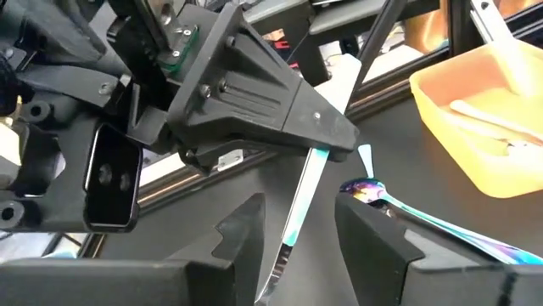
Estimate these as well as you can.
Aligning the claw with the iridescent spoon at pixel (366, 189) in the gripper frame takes 0.10 metres right and 0.09 metres down.
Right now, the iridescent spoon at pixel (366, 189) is 0.24 metres from the gripper tips.
